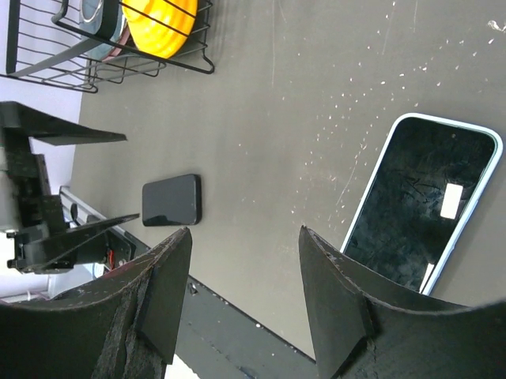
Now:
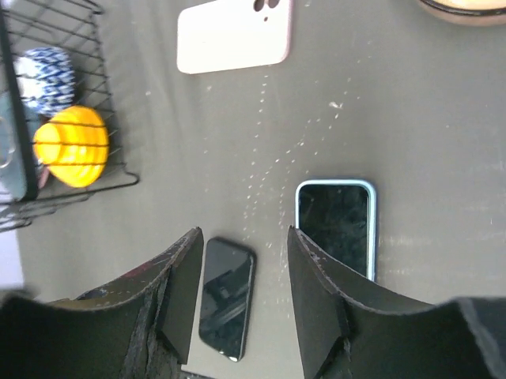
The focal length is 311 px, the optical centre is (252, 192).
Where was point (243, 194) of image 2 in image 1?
[326, 113]
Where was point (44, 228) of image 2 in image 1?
[107, 99]
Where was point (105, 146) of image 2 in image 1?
[193, 17]
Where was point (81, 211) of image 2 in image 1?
[145, 90]
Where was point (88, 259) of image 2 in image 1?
[138, 140]
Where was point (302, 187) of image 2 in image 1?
[404, 119]
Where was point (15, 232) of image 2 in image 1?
[81, 95]
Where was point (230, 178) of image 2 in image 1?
[317, 90]
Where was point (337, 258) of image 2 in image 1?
[414, 214]
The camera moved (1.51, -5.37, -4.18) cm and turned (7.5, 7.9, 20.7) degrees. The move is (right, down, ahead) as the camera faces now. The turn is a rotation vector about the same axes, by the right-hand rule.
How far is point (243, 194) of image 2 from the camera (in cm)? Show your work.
Match in image 1: (326, 113)
Lens distortion: small
With the camera's turn undone = (326, 113) rotated by (-7.5, -7.9, -20.7) degrees = (257, 143)
Disparity in y = 143 − 194 = -51 px
Pixels from centre = 143 − 192 = -49 px
Depth = (focal length × move down − pixels from centre × move ahead) ÷ disparity = (311 × (-5.37) − (-49) × (-4.18)) ÷ (-51) = (-1670.07 − 204.82) ÷ (-51) = -1874.89 ÷ (-51) = 36.8 cm
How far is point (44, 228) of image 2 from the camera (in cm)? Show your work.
Match in image 1: (107, 99)
Lens distortion: small
With the camera's turn undone = (107, 99) rotated by (-7.5, -7.9, -20.7) degrees = (37, 203)
Disparity in y = 203 − 228 = -25 px
Pixels from centre = 203 − 192 = 11 px
Depth = (focal length × move down − pixels from centre × move ahead) ÷ disparity = (311 × (-5.37) − 11 × (-4.18)) ÷ (-25) = (-1670.07 − (-45.98)) ÷ (-25) = -1624.09 ÷ (-25) = 65.0 cm
